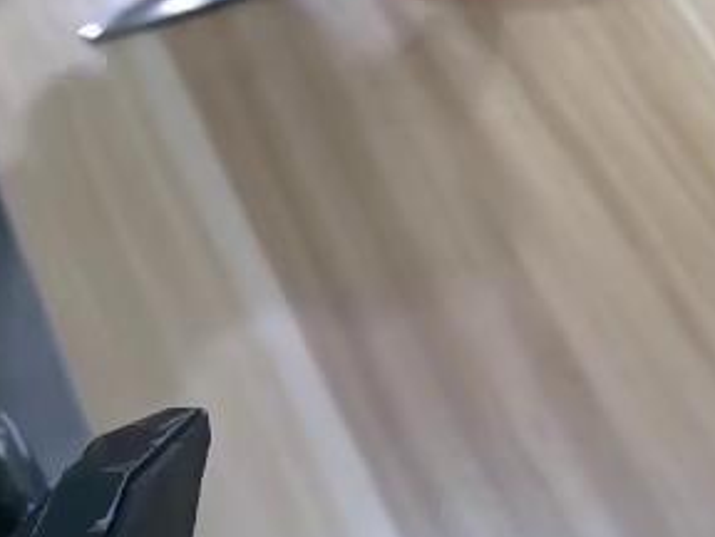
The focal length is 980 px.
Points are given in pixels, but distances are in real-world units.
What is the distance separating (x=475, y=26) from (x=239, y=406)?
0.408 ft

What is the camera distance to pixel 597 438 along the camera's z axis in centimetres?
21.9

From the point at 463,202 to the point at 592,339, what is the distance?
48 millimetres

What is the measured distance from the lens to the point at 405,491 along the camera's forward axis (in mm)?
214

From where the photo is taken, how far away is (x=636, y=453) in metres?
0.217

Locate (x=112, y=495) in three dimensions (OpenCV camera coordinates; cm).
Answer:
(-2.5, 2.3, 10.0)

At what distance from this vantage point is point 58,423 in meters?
0.808

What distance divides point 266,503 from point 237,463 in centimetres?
1.2

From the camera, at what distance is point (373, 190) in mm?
252

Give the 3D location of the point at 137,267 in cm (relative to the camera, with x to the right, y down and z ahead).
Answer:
(-5.3, 0.0, 24.3)

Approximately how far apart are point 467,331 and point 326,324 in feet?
0.110

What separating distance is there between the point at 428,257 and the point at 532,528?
0.071m

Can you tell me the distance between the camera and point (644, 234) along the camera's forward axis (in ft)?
0.801

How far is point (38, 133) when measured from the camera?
0.858 feet

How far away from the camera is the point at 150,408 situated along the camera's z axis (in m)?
0.225

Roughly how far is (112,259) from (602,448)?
125 mm

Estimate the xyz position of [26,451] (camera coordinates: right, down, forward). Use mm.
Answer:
(-163, 91, 487)

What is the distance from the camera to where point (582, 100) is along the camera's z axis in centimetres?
26.4
